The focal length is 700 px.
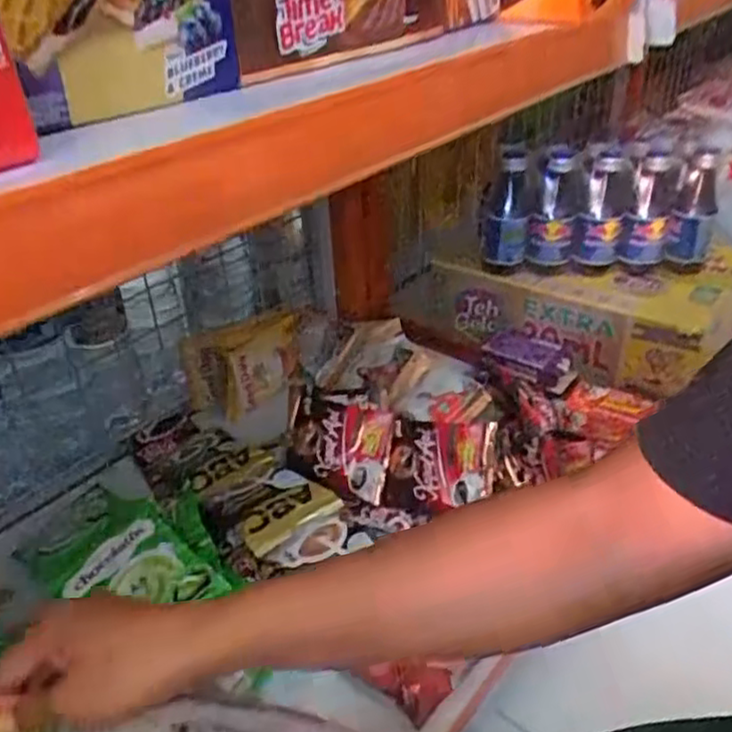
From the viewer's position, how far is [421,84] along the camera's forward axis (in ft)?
1.33

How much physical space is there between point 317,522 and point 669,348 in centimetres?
40.7

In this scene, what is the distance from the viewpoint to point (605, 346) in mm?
774

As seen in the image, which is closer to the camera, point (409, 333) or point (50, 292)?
point (50, 292)

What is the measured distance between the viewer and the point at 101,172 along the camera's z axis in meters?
0.26

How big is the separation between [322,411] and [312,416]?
0.01 m

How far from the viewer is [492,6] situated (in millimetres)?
539

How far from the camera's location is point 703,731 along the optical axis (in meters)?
0.47

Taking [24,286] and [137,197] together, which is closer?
[24,286]

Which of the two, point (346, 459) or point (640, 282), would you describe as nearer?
point (346, 459)

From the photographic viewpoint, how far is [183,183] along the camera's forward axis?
29.2 cm

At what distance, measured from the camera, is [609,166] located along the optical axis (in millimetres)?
773

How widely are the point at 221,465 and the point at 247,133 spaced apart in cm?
41.8

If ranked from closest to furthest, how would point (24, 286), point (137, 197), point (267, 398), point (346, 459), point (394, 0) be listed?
point (24, 286)
point (137, 197)
point (394, 0)
point (346, 459)
point (267, 398)

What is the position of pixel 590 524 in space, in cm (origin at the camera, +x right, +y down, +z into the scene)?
(11.1, 7.8, 34.4)

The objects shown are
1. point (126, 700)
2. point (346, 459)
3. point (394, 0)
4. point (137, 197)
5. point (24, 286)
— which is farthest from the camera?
point (346, 459)

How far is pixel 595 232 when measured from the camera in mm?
799

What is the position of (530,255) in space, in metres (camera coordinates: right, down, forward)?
(0.188, -0.127, 0.799)

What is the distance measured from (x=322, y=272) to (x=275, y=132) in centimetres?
65.7

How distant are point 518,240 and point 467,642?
0.53m

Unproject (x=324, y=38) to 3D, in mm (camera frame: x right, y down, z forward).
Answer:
(-26, -204, 434)

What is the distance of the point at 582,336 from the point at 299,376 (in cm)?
32.5

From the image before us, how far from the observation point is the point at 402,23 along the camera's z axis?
46.8 cm
